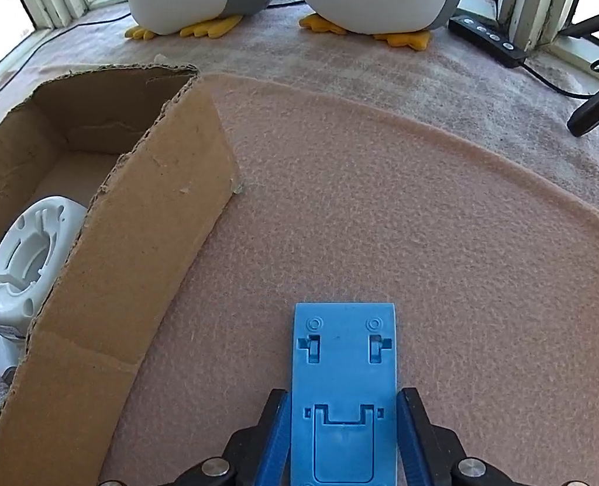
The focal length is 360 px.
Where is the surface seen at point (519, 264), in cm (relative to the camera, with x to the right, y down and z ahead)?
(9.5, 0.6, 13.6)

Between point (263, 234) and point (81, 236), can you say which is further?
point (263, 234)

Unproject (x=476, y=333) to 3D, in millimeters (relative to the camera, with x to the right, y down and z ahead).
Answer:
(68, 33, 124)

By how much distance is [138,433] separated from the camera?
12.2 centimetres

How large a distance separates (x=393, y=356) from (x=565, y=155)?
6.57 inches

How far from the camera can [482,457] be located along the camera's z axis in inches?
3.92

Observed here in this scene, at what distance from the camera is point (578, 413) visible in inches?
3.90

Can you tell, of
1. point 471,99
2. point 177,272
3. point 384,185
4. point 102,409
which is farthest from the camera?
point 471,99

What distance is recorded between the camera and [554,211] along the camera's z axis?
14.7cm

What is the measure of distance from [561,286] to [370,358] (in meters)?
0.094

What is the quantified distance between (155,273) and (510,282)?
5.59 inches

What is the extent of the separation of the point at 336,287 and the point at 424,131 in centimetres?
10.1

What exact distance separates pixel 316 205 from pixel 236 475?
11.9 centimetres

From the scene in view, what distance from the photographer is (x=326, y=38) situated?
0.832 feet

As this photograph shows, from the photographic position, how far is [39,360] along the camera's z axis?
7.8cm

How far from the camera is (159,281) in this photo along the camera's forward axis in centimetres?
13.2

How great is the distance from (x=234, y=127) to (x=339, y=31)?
0.132m

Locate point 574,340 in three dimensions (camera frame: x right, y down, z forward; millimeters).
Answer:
(114, 36, 115)

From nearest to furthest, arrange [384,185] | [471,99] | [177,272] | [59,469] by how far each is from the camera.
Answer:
[59,469] → [177,272] → [384,185] → [471,99]

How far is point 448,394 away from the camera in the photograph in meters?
0.114

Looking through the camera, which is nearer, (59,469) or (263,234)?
(59,469)

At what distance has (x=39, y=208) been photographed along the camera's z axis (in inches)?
4.56

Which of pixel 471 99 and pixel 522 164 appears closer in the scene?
pixel 522 164
